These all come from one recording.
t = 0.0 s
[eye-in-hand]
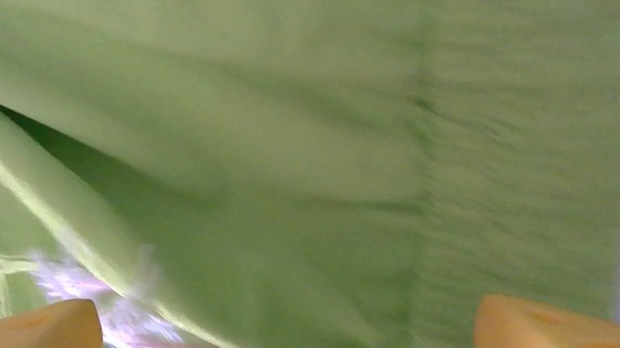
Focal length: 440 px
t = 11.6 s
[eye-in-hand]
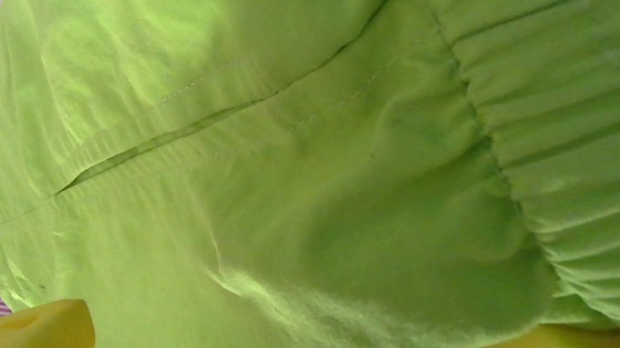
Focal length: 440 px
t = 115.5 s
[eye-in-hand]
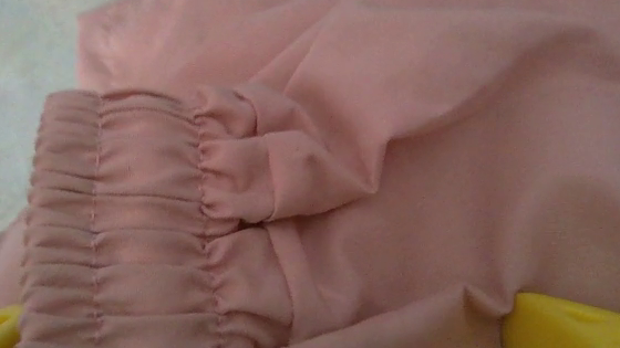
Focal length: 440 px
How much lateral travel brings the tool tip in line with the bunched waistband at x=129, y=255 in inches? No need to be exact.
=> left by 1
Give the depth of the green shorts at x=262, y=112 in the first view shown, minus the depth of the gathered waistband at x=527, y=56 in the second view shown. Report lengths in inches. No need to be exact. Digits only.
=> 4
